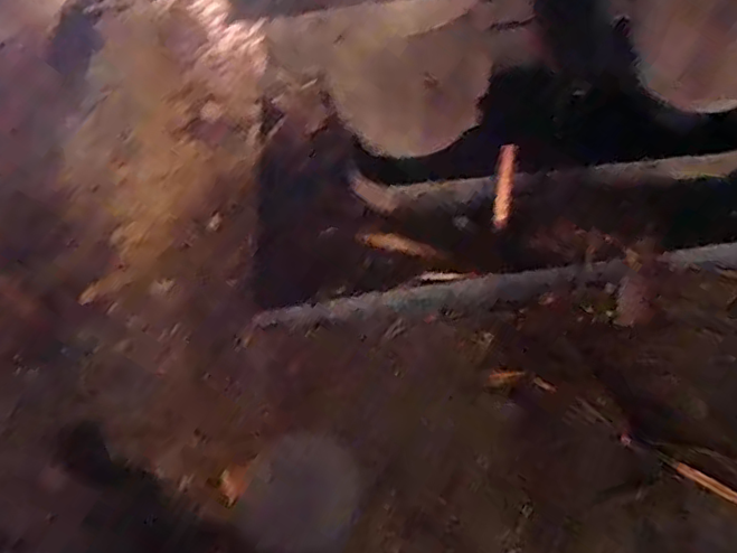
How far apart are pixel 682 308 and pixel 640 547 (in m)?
0.506

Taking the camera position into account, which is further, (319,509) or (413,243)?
(413,243)

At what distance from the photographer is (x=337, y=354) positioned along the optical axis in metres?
1.467

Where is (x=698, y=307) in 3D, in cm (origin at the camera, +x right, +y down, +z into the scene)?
(73.2, 6.9, 141.7)

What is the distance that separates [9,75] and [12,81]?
16 mm

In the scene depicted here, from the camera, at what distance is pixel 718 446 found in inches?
53.74

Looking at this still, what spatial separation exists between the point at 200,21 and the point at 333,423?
49.94 inches

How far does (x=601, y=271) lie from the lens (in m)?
1.495

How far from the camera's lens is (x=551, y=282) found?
149.4 centimetres

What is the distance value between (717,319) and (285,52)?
1100 mm

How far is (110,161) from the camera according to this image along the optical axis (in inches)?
68.89

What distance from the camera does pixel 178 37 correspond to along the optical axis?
205.0cm

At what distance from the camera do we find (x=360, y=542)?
1315mm

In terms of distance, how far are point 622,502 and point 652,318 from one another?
0.402 meters

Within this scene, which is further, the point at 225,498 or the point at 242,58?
the point at 242,58

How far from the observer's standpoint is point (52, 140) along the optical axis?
6.093ft

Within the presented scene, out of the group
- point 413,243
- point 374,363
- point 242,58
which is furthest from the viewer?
point 242,58

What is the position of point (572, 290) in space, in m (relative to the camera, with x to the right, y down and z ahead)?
(0.469, 0.032, 1.489)

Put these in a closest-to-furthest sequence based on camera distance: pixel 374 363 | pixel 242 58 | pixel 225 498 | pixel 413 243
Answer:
pixel 225 498 < pixel 374 363 < pixel 413 243 < pixel 242 58

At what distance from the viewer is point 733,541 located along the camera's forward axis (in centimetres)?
121.1

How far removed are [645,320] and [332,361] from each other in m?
0.711

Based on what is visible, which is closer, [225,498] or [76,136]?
[225,498]

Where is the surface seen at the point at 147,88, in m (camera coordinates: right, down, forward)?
(-0.631, -0.539, 1.911)
